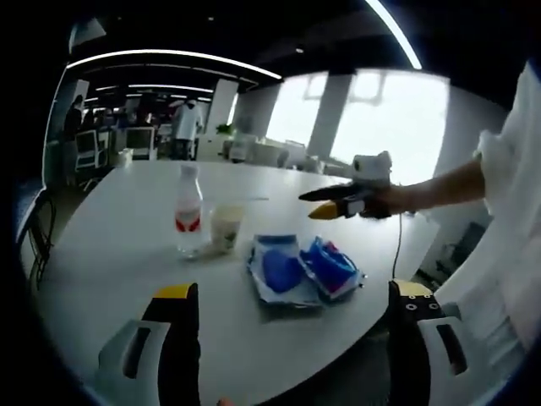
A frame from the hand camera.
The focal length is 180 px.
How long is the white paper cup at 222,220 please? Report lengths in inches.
~3.8 inches
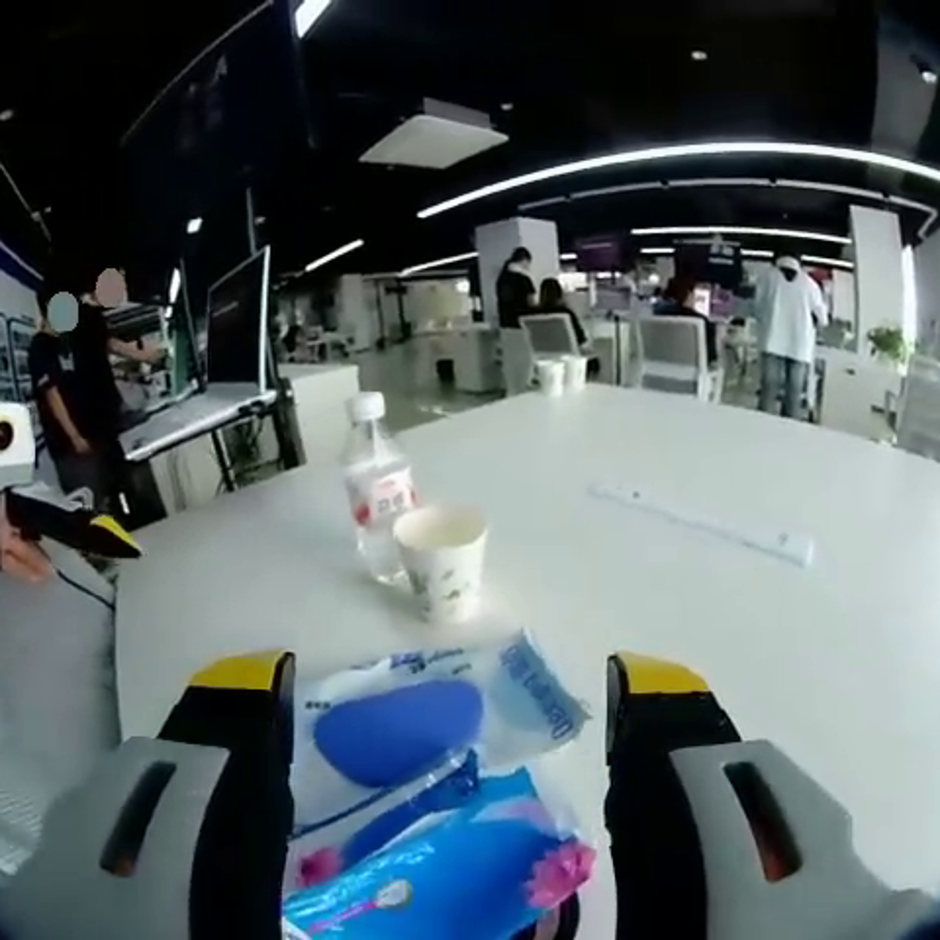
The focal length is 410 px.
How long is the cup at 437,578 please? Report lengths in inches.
~3.8 inches
